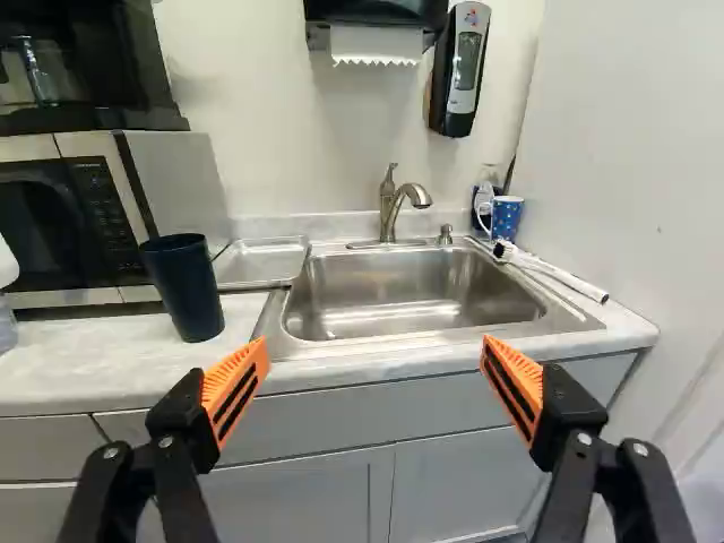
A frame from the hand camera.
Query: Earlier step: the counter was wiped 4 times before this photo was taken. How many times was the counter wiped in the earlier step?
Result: 4 times
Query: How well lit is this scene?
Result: Brightly and fairly evenly lit
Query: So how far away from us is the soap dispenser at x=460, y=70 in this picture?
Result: 69.5 cm
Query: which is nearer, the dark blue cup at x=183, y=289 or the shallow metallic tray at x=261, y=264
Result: The dark blue cup
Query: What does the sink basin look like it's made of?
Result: It appears to be made of stainless steel.
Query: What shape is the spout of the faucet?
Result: It is a curved arch that bends over and points down toward the basin.
